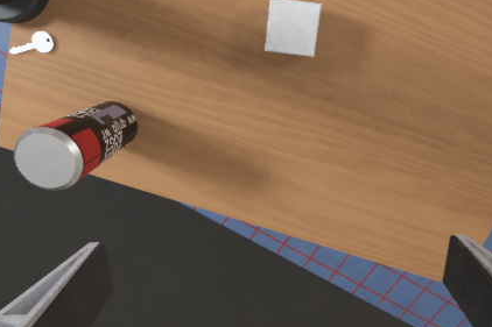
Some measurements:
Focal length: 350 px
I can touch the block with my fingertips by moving 0.018 metres right, 0.066 metres up and 0.262 metres forward.
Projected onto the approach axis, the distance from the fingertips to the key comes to 0.301 metres.
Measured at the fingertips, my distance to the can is 0.233 metres.
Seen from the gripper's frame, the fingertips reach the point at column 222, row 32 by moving 0.055 metres left, 0.062 metres up and 0.308 metres forward.
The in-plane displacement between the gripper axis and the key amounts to 0.249 metres left and 0.050 metres up.
